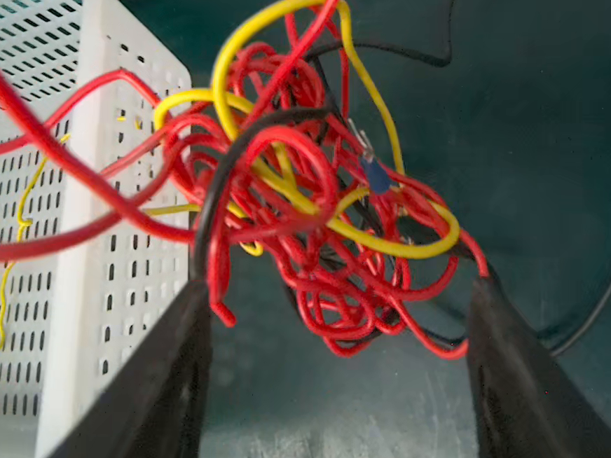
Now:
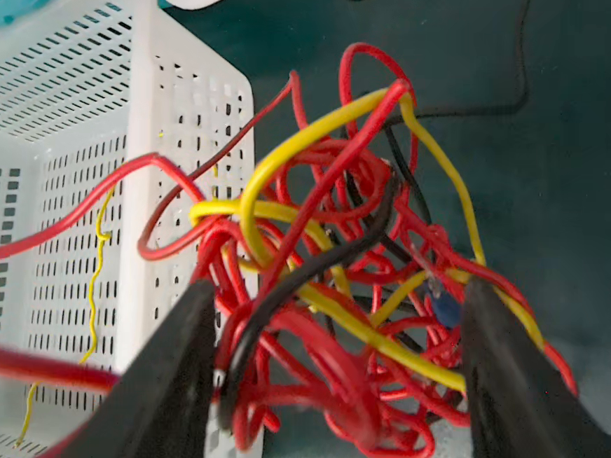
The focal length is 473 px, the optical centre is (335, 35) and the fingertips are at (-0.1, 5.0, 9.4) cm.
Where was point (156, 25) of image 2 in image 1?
[107, 6]
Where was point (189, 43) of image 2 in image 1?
[136, 29]
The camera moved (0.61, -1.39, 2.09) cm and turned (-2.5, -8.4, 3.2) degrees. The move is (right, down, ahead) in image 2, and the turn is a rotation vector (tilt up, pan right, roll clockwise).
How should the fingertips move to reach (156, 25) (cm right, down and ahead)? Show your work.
In image 1: (107, 6)
Lens distortion: small
With the camera's turn undone = (107, 6) rotated by (2.5, 8.4, -3.2) degrees = (185, -2)
Disparity in x = 185 - 156 = 29 px
Pixels from centre = 185 - 335 = -150 px
Depth = (focal length * move right - pixels from centre * move ahead) / disparity = (473 * 0.61 - (-150) * 2.09) / 29 = (288.53 - (-313.5)) / 29 = 602.03 / 29 = 20.8 cm
Right of the camera = (x - centre x) * depth / focal length = (156 - 335) * 20.8 / 473 = -7.9 cm
Down from the camera = (y - centre y) * depth / focal length = (25 - 35) * 20.8 / 473 = -0.4 cm
From the fingertips = (right, down, depth) - fingertips = (-7.9, -0.4, 20.8) - (-0.1, 5.0, 9.4) = (-7.8, -5.4, 11.4) cm
Between the fingers? no
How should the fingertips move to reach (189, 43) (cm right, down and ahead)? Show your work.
In image 1: (136, 29)
Lens distortion: small
With the camera's turn undone = (136, 29) rotated by (2.5, 8.4, -3.2) degrees = (213, 18)
Disparity in y = 18 - 43 = -25 px
Pixels from centre = 18 - 35 = -17 px
Depth = (focal length * move down - pixels from centre * move ahead) / disparity = (473 * (-1.39) - (-17) * 2.09) / (-25) = (-657.47 - (-35.53)) / (-25) = -621.94 / (-25) = 24.9 cm
Right of the camera = (x - centre x) * depth / focal length = (189 - 335) * 24.9 / 473 = -7.7 cm
Down from the camera = (y - centre y) * depth / focal length = (43 - 35) * 24.9 / 473 = 0.4 cm
From the fingertips = (right, down, depth) - fingertips = (-7.7, 0.4, 24.9) - (-0.1, 5.0, 9.4) = (-7.6, -4.6, 15.5) cm
Between the fingers? no
